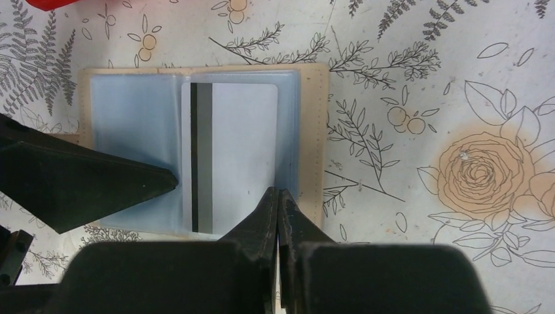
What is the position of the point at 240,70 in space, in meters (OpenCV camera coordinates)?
(-0.022, -0.051, 0.160)

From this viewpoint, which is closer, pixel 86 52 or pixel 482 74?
pixel 482 74

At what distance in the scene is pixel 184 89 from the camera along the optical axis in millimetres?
167

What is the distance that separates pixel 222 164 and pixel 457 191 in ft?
0.409

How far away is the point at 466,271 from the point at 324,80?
0.129 metres

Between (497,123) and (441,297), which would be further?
(497,123)

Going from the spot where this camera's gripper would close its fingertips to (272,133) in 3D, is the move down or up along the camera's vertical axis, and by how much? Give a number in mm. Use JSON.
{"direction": "up", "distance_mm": 33}

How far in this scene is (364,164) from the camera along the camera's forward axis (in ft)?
0.486

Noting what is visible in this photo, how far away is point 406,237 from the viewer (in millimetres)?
147

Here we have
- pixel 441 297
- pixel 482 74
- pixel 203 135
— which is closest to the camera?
pixel 441 297

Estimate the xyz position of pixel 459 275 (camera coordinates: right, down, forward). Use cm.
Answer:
(2.0, 1.3, 3.1)

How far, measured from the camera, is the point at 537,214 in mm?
131

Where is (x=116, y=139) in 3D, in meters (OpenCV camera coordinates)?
(-0.106, -0.013, 0.182)

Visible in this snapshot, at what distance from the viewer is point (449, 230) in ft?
0.463

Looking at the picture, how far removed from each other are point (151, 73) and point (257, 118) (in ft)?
0.247

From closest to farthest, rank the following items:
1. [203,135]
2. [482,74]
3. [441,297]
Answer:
[441,297]
[482,74]
[203,135]

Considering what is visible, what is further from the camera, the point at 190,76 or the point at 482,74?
the point at 190,76

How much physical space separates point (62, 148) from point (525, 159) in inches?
8.86

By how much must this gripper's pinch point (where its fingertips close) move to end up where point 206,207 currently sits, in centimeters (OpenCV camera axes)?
(-4.4, 1.0, 2.1)

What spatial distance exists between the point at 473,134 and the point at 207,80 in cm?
14.2

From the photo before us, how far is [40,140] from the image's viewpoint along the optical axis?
140 mm

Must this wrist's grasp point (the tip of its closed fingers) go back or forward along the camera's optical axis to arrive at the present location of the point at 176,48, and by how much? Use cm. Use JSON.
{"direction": "forward", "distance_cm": 1.9}

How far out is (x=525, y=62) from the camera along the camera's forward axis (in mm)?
126

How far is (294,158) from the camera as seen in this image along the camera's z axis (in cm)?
15.5

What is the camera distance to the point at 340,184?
5.99 inches

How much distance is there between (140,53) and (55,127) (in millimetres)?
87

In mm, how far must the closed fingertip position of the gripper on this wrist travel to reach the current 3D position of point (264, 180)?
15
